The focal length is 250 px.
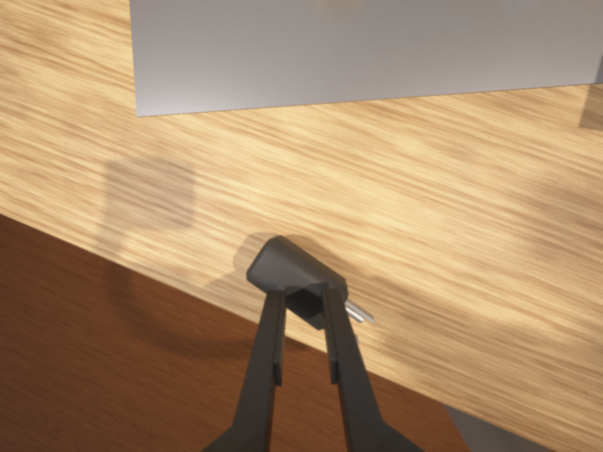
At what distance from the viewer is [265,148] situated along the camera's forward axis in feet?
0.45

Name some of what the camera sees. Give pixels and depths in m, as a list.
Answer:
- charger (300, 280): 0.111 m

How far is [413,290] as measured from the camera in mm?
134

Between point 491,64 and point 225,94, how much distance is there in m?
0.14

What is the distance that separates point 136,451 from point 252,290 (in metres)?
1.75

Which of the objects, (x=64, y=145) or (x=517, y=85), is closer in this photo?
(x=517, y=85)

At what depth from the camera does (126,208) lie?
149mm

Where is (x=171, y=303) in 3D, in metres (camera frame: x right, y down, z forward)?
(-0.617, 0.367, 1.170)

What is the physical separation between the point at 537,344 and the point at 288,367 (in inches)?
46.12

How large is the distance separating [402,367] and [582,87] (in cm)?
16.7

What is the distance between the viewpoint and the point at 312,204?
13.7cm

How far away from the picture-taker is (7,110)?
153 millimetres

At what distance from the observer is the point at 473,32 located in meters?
0.12

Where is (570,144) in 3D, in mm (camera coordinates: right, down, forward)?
(133, -40, 122)

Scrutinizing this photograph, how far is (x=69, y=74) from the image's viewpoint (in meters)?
0.15

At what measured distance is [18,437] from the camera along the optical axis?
4.304 ft
